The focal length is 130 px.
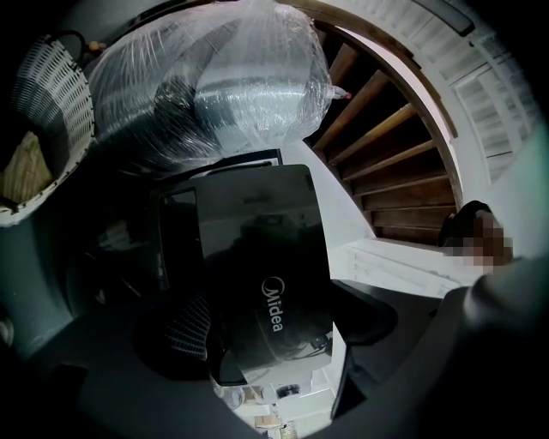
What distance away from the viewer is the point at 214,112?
0.972 ft

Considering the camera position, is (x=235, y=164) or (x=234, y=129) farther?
(x=235, y=164)

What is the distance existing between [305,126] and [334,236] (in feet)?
5.01

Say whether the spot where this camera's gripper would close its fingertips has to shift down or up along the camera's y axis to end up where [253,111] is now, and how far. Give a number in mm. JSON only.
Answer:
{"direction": "up", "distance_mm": 369}

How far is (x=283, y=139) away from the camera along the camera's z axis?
19.18 inches

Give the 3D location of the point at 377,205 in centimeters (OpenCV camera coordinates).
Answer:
(126.8, -15.1, 132.5)

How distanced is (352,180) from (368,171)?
410 millimetres

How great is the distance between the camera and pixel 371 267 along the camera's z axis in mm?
1769

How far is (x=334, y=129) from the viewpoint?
109.9 centimetres

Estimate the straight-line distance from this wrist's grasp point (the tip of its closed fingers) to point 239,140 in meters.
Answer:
0.50

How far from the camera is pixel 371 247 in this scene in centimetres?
159.2

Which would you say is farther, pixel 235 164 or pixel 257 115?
pixel 235 164

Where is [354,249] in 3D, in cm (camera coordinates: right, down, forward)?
(142.8, 56.4, 200.5)

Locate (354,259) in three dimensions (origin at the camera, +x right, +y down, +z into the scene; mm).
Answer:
(1569, 801, 2179)

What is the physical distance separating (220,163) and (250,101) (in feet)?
2.41

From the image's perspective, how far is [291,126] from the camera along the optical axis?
404 mm

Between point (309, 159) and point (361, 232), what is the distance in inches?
49.43

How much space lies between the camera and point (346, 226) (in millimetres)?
1620

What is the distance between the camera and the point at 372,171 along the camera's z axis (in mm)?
1166

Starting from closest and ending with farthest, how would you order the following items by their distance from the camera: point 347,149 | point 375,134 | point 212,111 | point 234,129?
point 212,111
point 234,129
point 375,134
point 347,149

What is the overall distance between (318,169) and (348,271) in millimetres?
2148

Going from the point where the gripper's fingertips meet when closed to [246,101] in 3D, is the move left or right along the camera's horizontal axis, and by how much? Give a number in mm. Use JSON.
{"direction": "left", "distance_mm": 81}

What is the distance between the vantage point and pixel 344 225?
161.6 centimetres

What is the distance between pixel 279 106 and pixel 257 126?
0.10 m

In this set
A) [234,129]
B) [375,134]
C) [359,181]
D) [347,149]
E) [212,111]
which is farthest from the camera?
[359,181]

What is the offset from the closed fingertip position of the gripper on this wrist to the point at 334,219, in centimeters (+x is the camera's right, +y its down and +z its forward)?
(79.5, -3.6, 149.1)

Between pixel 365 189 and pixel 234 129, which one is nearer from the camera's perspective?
pixel 234 129
